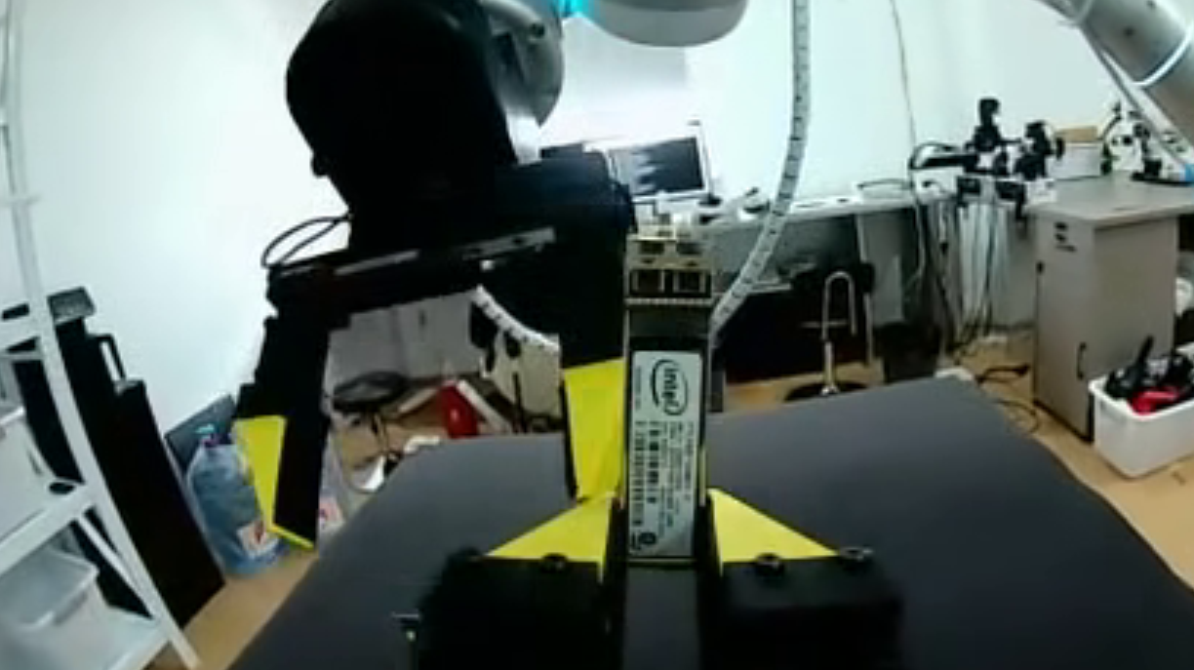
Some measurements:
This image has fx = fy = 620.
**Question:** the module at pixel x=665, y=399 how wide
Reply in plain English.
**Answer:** About 0.013 meters.

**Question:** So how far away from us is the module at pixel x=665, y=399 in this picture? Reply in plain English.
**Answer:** It's 0.102 meters away.

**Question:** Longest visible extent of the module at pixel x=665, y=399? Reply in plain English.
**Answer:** Approximately 0.058 meters.

